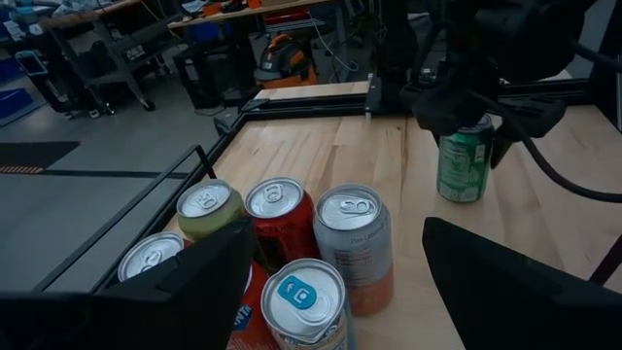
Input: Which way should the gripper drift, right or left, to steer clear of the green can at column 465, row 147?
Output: left
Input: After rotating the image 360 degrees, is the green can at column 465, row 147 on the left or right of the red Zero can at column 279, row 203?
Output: right
